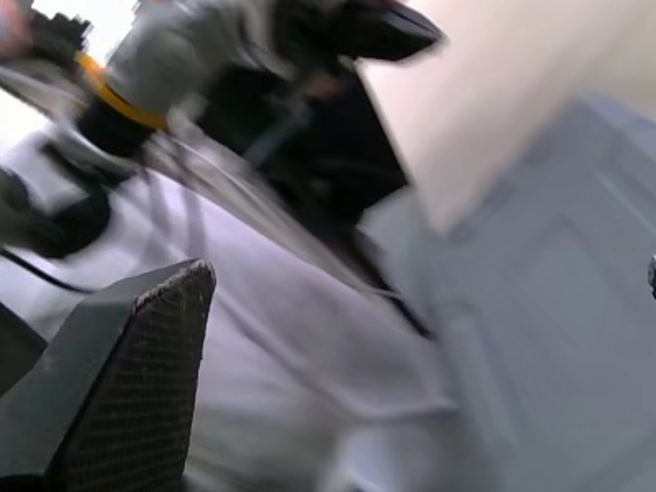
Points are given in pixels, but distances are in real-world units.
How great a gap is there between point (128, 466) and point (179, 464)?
1.5cm

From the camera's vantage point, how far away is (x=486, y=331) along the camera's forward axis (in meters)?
0.279

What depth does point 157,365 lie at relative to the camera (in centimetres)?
7.9

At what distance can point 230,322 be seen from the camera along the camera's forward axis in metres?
0.554

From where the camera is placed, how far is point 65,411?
63 millimetres

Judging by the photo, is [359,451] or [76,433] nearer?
[76,433]

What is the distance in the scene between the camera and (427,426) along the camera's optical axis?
48.6 cm

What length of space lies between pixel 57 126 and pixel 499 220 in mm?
311

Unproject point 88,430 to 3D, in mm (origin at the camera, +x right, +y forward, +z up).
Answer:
(-23, 63, -17)

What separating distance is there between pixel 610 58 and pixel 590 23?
0.161 ft

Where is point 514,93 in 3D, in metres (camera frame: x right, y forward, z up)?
(0.122, 0.414, 0.100)

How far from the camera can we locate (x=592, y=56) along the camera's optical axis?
0.358 m

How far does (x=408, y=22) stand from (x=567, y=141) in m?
0.113

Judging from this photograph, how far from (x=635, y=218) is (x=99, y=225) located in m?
0.354

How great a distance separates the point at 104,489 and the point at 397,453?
425 millimetres

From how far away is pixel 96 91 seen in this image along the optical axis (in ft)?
1.449

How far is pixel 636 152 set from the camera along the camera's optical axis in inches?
9.77

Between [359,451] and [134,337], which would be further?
[359,451]

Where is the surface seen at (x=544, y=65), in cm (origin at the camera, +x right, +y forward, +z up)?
(13.8, 40.0, 11.6)

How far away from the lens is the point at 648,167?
0.239 metres
